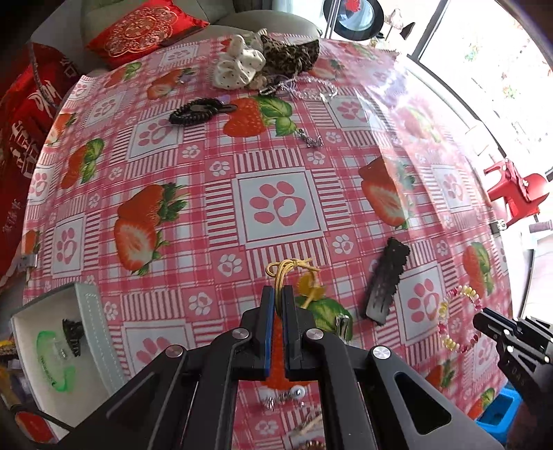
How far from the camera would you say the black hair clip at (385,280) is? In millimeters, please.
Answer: About 172 millimeters.
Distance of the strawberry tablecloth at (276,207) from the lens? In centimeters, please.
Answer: About 18.9 centimeters.
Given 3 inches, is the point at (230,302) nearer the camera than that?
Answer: No.
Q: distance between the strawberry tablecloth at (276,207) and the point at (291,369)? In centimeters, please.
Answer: About 14.7 centimeters.
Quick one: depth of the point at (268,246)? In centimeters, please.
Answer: About 17.8 centimeters.
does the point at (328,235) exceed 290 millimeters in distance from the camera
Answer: No.
